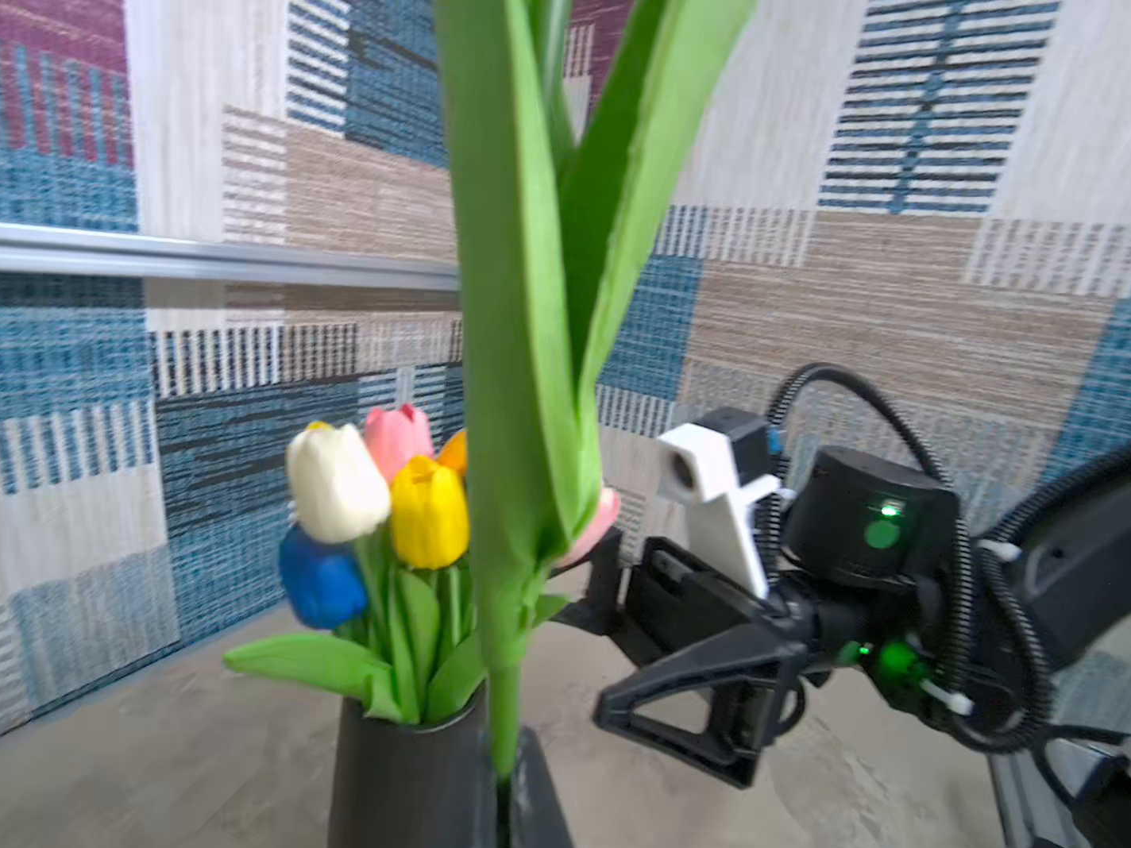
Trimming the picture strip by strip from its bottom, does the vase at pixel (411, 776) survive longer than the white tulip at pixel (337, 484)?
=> No.
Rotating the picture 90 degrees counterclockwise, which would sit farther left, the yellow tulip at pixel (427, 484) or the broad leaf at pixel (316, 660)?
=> The yellow tulip.
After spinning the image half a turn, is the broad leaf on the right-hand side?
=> Yes.
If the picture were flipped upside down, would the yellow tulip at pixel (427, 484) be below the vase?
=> Yes.
